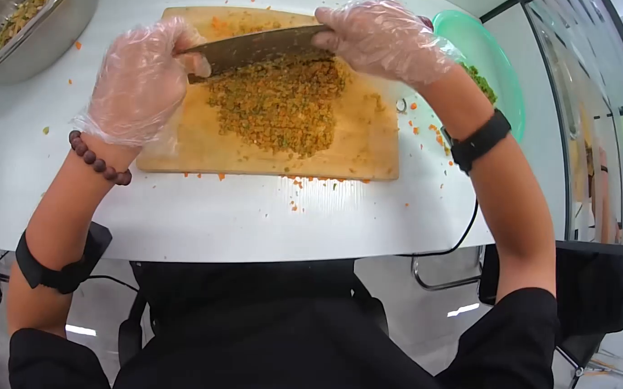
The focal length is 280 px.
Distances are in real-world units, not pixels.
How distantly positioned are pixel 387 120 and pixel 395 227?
14.3 centimetres

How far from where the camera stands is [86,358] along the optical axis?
0.561ft

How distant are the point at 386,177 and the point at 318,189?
0.290 feet

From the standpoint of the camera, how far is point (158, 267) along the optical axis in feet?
1.33

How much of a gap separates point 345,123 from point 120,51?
0.25 m

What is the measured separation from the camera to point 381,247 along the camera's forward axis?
1.180 ft

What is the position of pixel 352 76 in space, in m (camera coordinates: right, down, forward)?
(0.054, -0.151, 0.332)

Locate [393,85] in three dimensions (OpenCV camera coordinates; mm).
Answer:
(114, -150, 353)

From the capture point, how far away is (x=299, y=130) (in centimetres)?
30.3

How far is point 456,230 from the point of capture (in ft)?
1.33

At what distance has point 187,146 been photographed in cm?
27.5

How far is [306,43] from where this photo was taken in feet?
0.88

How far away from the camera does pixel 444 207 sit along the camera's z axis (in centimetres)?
39.1

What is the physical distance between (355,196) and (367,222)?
0.04 metres

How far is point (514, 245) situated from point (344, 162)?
217 mm

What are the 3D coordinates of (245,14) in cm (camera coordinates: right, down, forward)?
(-7.9, -23.4, 29.7)

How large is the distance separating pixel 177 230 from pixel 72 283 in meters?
0.14

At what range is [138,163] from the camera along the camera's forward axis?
0.26 metres
